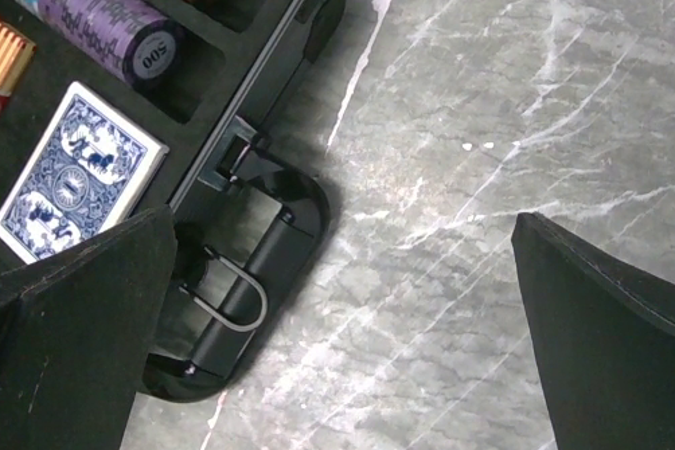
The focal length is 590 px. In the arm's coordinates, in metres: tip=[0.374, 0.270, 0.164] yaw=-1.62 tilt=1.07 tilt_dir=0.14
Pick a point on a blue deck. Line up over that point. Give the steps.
Blue deck: at (80, 173)
Where the gripper would land: (450, 235)
Error right in the image ~ -0.171 m
Error up in the image ~ 0.030 m
Image right, in the arm's axes = (cos(yaw), sin(yaw)) = (cos(-1.62), sin(-1.62)) = (-0.049, -0.999)
Image up, in the arm's axes = (-sin(yaw), cos(yaw)) = (0.999, -0.049)
Move = error right * image right + error up * image up = -0.171 * (-0.049, -0.999) + 0.030 * (0.999, -0.049) = (0.038, 0.169) m
New position = tip + move = (0.374, 0.270) + (0.038, 0.169) = (0.412, 0.439) m
Length of the move = sqrt(0.038**2 + 0.169**2) = 0.173 m
Lined up before moving (within 0.02 m)? 0.173 >= 0.02, so no
